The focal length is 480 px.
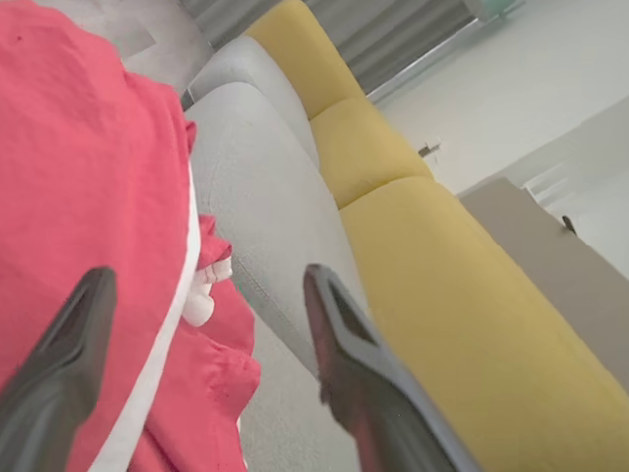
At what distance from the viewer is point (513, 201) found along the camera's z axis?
1.841 meters

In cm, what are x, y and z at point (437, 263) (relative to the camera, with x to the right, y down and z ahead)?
(28.8, 6.7, 124.8)

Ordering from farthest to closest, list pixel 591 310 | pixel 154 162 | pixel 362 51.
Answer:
pixel 362 51 → pixel 591 310 → pixel 154 162

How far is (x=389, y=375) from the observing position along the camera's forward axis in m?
0.082

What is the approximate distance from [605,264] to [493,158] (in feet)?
2.523

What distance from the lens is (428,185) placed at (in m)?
1.657

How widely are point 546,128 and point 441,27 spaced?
182.2 cm

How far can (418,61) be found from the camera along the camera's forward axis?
3.590 meters

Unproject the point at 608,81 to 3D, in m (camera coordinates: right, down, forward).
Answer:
(1.090, -0.584, 2.056)

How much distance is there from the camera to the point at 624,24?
2.333 metres

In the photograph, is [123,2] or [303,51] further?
[303,51]

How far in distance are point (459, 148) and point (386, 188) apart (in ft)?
2.437

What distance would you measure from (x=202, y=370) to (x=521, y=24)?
10.756 ft

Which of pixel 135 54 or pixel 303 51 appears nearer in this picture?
pixel 135 54

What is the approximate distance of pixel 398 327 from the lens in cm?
111.7

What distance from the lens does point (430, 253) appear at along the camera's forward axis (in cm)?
129.7

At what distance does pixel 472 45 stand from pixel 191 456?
11.254ft

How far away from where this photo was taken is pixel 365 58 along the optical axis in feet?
11.727

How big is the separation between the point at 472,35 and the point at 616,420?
3.054 m

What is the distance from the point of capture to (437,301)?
1133 mm

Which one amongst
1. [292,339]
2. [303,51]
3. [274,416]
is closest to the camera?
[274,416]

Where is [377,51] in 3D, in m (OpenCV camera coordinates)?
(0.429, -1.308, 3.567)

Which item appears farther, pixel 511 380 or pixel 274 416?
pixel 511 380
